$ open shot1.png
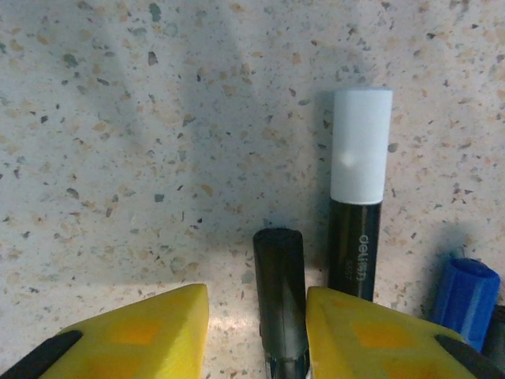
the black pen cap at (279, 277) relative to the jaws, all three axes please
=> I can touch the black pen cap at (279, 277) with my fingertips by moving 0.7 cm right, 1.0 cm up and 0.0 cm forward.
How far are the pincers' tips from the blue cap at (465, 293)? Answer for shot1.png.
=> The blue cap at (465, 293) is located 6.5 cm from the end effector's fingertips.
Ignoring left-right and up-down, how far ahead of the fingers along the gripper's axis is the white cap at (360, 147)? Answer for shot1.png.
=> The forward distance from the fingertips along the gripper's pointing direction to the white cap at (360, 147) is 1.1 cm.
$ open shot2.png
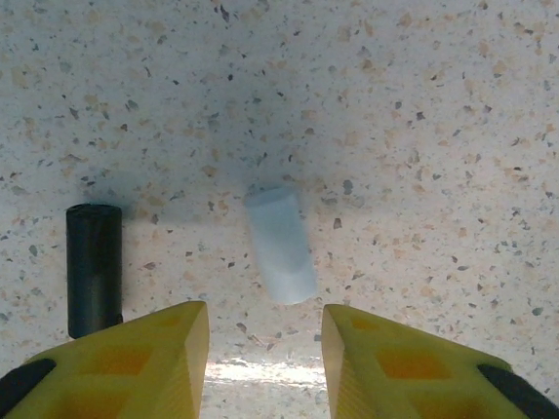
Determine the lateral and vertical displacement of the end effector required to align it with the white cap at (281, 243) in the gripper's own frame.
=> Centering the claw on the white cap at (281, 243) means moving it 0.5 cm right and 0.3 cm up.
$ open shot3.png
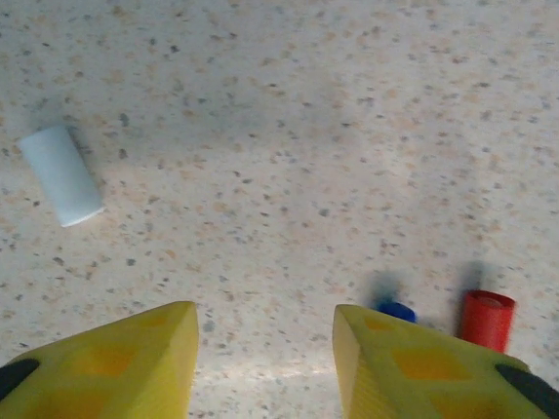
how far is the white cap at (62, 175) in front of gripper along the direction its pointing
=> In the gripper's forward direction, the gap from the tips to the white cap at (62, 175) measures 4.2 cm.
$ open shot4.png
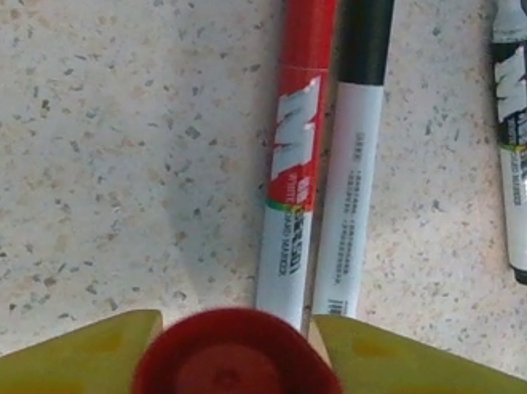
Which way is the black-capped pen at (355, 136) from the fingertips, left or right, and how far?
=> Taken left-right from the claw, the black-capped pen at (355, 136) is located 3.8 cm right.
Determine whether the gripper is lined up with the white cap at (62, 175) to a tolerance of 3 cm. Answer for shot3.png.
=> Nope
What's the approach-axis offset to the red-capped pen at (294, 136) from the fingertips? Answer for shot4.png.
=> The approach depth from the fingertips to the red-capped pen at (294, 136) is about 9.9 cm.
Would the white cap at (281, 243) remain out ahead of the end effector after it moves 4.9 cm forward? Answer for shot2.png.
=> Nope
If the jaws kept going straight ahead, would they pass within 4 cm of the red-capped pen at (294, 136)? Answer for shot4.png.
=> Yep
